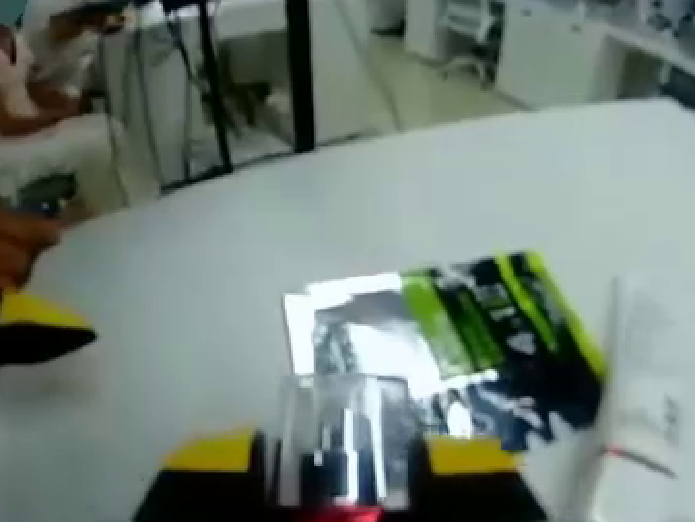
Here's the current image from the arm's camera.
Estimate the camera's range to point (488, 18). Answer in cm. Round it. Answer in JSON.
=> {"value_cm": 247}
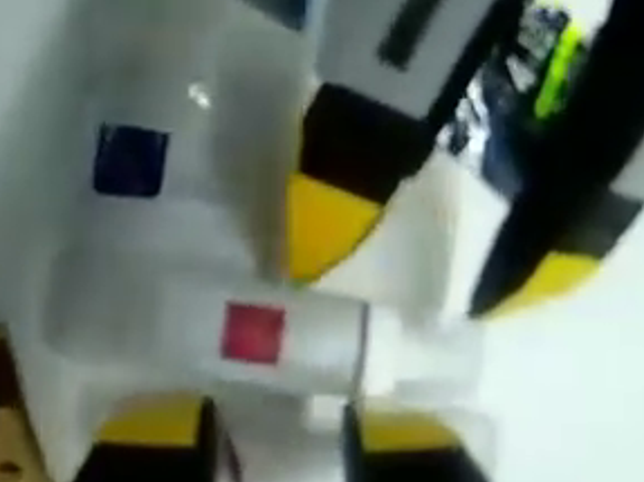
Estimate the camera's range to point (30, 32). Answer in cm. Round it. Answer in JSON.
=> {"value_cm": 13}
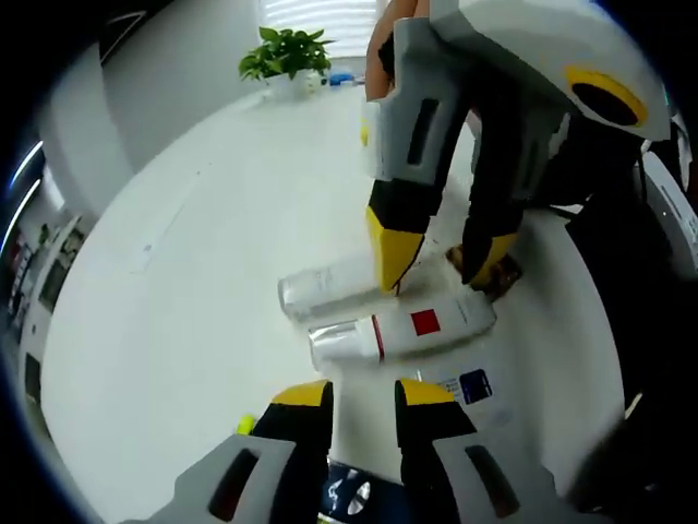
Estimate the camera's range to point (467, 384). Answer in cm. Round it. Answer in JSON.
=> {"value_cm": 13}
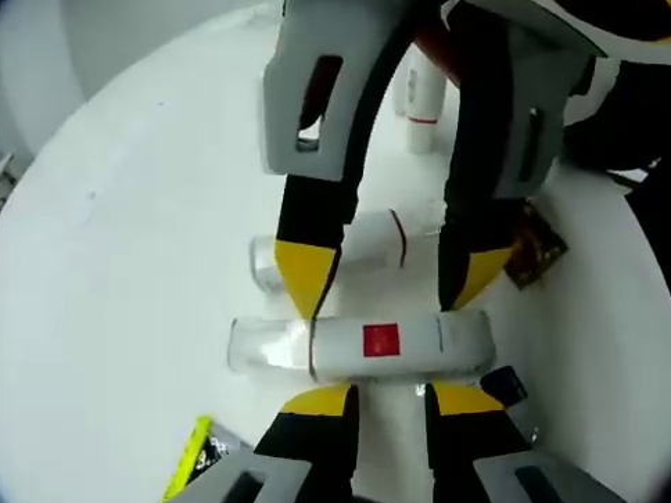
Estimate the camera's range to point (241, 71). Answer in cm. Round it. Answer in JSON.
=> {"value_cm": 40}
